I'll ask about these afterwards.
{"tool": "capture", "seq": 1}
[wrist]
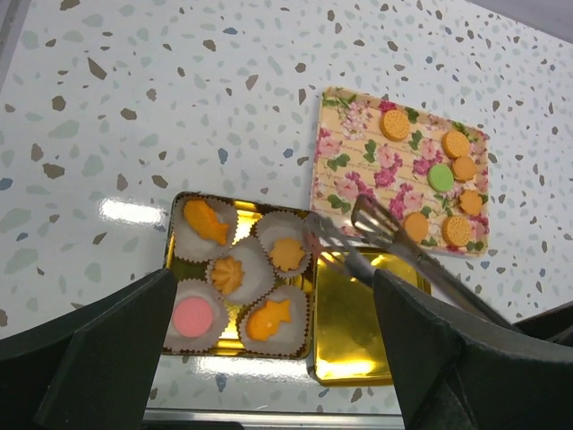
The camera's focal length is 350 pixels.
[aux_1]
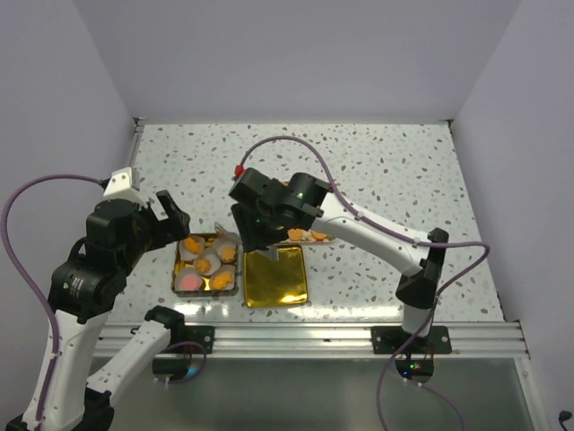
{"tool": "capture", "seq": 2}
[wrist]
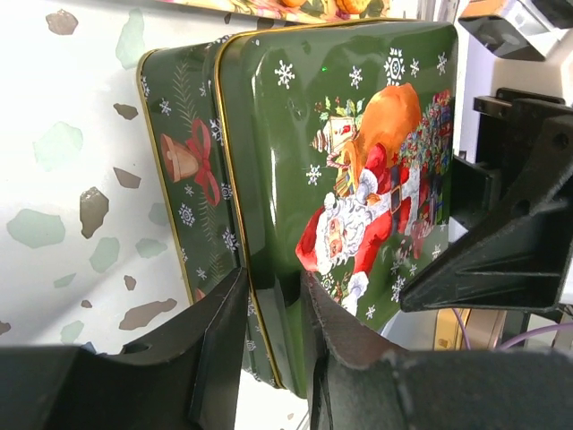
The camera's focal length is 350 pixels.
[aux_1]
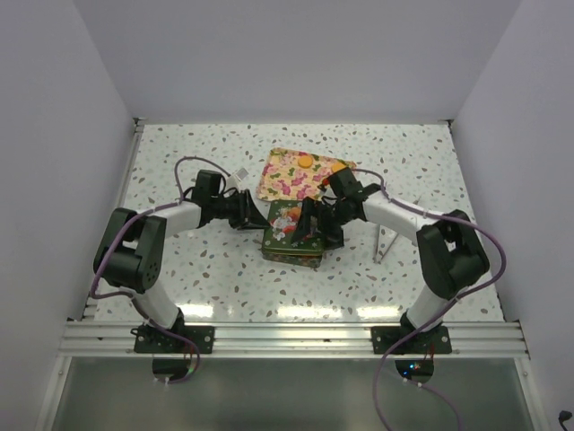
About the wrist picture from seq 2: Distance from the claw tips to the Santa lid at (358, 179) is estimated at 2.3 in.
